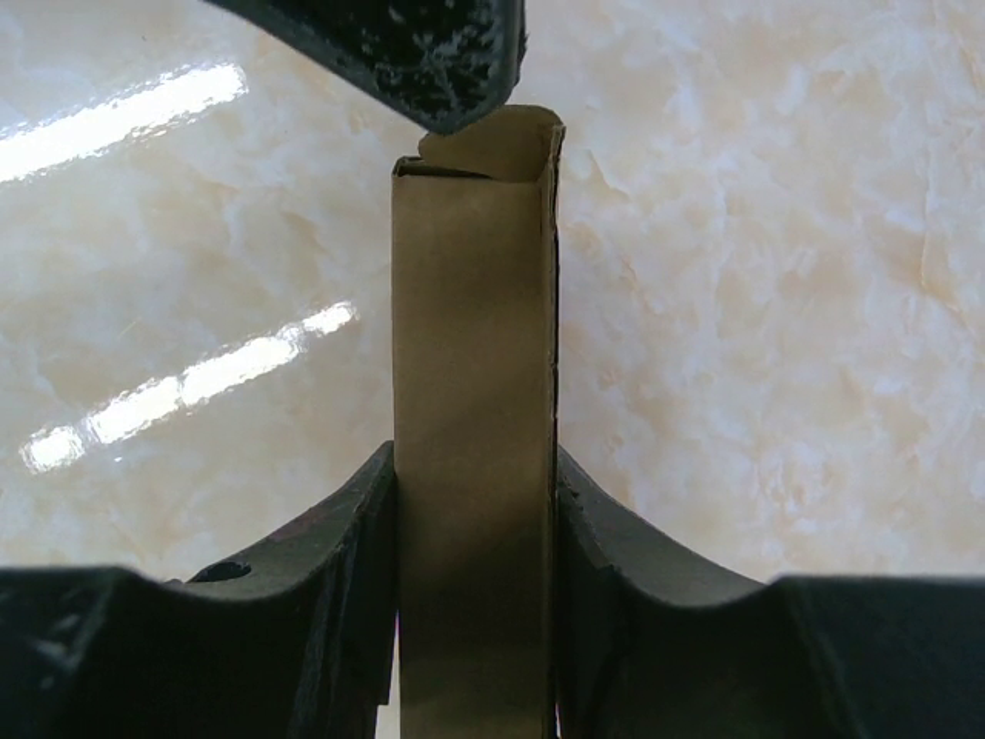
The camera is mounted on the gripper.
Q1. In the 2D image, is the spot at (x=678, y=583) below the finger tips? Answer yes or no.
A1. yes

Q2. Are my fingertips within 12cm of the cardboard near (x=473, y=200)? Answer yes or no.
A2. yes

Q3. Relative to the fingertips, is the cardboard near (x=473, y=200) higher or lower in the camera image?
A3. higher

